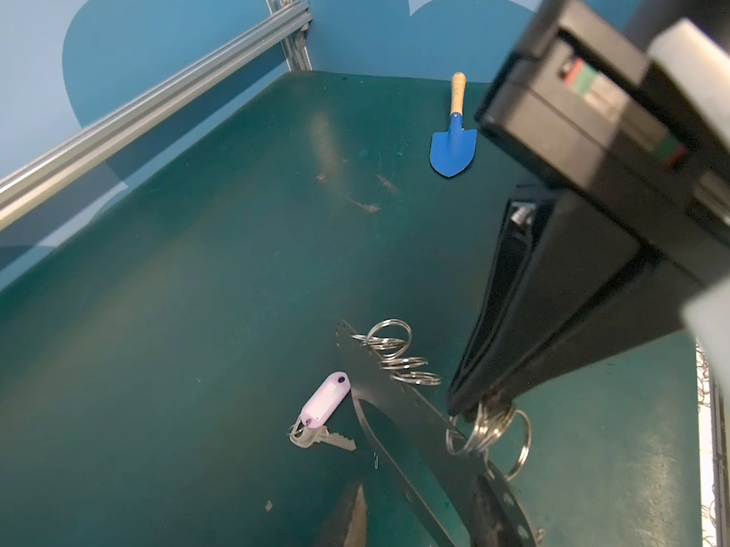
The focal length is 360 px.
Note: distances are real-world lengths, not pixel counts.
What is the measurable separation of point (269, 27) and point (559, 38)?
714 mm

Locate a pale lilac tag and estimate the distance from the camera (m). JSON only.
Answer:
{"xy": [325, 398], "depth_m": 0.290}

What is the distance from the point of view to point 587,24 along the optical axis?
68 millimetres

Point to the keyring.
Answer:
[405, 364]

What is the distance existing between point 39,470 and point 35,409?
0.207 feet

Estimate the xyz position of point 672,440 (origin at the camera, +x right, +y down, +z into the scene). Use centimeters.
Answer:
(21.1, 10.6, 21.2)

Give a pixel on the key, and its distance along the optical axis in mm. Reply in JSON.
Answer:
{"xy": [325, 437], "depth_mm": 272}

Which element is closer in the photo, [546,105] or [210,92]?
[546,105]

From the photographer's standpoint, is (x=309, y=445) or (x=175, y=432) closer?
(x=309, y=445)

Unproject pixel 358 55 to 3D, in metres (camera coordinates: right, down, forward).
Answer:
(-0.005, -0.382, 0.707)

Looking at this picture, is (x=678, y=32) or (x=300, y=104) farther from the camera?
(x=300, y=104)

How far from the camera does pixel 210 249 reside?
1.482ft

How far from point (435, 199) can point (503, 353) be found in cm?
33.8

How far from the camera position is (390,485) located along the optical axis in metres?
0.240

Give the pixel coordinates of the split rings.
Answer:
[491,434]

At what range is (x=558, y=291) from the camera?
0.087 m

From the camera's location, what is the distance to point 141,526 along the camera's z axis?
0.878ft

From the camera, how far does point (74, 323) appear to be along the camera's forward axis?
0.420 m

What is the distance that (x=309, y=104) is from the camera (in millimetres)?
652

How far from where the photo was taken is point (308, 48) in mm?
752

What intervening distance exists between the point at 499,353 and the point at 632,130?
0.207ft
